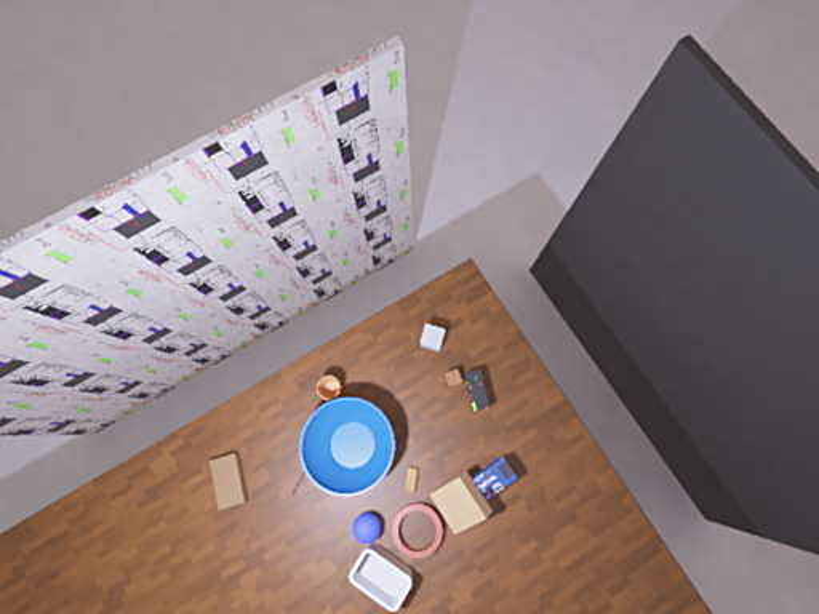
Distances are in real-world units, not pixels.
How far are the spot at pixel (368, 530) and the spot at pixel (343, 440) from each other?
0.182 m
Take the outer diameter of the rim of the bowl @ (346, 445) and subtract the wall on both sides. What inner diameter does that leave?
0.176 m
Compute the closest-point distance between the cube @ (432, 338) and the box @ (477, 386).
0.074 m
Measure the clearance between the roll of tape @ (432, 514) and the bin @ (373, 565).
0.019 m
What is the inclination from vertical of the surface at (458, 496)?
52°
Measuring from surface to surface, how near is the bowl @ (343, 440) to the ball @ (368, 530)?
0.053 m
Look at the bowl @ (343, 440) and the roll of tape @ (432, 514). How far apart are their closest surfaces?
0.084 m
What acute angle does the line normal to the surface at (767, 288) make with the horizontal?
0°
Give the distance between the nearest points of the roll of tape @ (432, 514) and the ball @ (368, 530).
0.022 m
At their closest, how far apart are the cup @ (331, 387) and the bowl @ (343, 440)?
0.013 m
